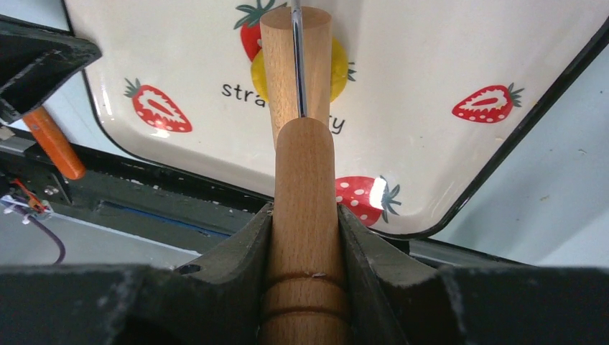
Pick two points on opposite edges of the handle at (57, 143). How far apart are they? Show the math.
Physical size ~ 2.7 cm
Endpoints: (46, 152), (65, 138)
Size in pixels = sqrt((65 - 46)**2 + (152 - 138)**2) = 24 px
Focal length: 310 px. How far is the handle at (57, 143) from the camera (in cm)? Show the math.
Depth = focal length * physical size / size in pixels = 310 * 2.7 / 24 = 34.9 cm
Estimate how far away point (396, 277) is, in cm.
6.5
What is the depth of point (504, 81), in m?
0.21
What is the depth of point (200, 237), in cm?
41.8
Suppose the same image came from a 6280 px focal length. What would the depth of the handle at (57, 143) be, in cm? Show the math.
Depth = focal length * physical size / size in pixels = 6280 * 2.7 / 24 = 706.5 cm
